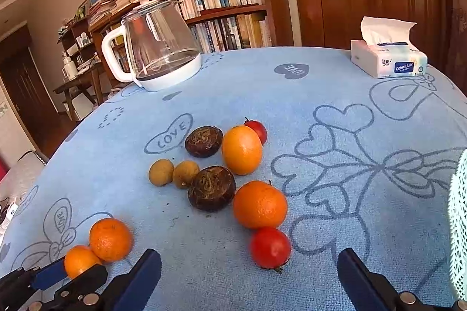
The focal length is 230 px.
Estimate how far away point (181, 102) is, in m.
0.34
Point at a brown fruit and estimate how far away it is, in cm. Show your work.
Location: (211, 190)
Opposite edges: (203, 210), (223, 166)
Span in the image = √((223 - 203)² + (210 - 166)²) = 48 px
Physical span ≈ 4.1 cm
Distance from the camera = focal length × physical span / span in the image = 230 × 4.1 / 48 = 19.6 cm
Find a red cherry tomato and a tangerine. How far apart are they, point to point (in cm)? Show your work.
Red cherry tomato: pixel (269, 245), depth ≈ 14.0 cm
Tangerine: pixel (240, 145), depth ≈ 19.2 cm
Difference across the image ≈ 7.5 cm
Depth difference = 19.2 - 14.0 = 5.2 cm
Straight-line distance = √(difference across the image² + depth difference²) = √(7.5² + 5.2²) = 9.1 cm
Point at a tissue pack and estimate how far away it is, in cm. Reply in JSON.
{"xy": [386, 54], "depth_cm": 26.9}
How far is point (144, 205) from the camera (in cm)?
21.2
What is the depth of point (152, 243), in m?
0.18
